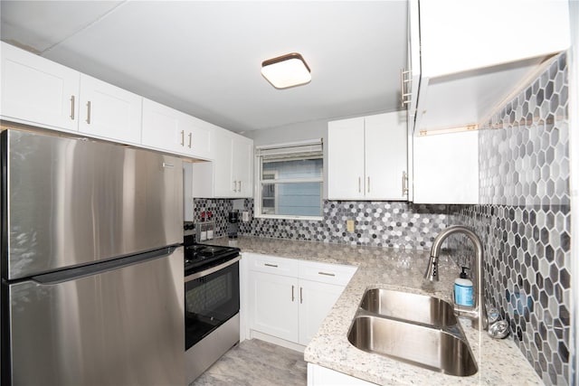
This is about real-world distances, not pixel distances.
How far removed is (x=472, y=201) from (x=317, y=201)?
1.78 metres

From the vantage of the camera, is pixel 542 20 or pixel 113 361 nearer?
pixel 542 20

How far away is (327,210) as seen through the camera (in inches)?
109

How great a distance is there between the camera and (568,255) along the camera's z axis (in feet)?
1.85

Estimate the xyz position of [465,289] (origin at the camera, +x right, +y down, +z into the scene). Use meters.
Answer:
(0.74, 0.41, 1.00)

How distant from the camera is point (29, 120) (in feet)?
3.98

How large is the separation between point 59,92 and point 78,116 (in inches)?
5.4

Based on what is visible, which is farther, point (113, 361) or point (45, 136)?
point (113, 361)

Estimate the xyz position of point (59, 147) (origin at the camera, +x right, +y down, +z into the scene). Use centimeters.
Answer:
(-99, -19, 101)

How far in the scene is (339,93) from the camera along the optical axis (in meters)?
2.09

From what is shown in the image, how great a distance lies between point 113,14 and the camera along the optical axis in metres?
1.18

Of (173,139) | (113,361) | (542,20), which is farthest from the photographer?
(173,139)

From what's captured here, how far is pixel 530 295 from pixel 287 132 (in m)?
2.63

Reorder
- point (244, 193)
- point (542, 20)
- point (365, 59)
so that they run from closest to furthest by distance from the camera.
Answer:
point (542, 20)
point (365, 59)
point (244, 193)

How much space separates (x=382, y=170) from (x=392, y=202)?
0.50 metres

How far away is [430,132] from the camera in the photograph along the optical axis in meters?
1.33

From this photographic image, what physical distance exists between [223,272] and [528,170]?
2.05 metres

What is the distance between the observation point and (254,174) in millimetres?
3203

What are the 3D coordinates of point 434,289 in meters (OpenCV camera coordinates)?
(0.82, 0.55, 1.33)

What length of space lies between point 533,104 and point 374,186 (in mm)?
1457

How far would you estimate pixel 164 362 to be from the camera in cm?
145

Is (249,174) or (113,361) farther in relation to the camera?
(249,174)

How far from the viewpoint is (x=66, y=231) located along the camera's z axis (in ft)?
3.34
